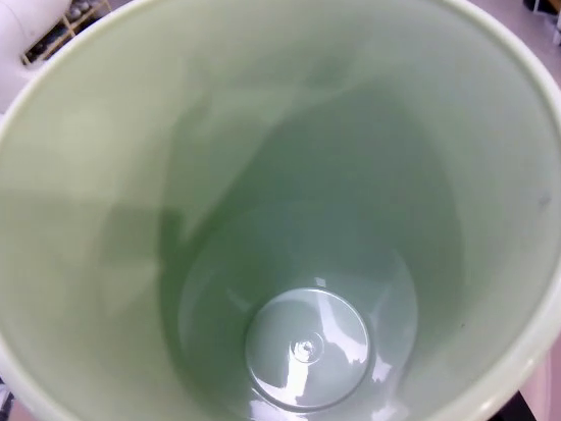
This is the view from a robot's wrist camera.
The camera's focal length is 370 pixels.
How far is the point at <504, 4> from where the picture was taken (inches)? 83.7 inches.
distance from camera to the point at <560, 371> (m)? 0.209 metres.
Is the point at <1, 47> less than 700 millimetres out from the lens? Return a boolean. True
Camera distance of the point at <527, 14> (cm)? 202.0 centimetres.
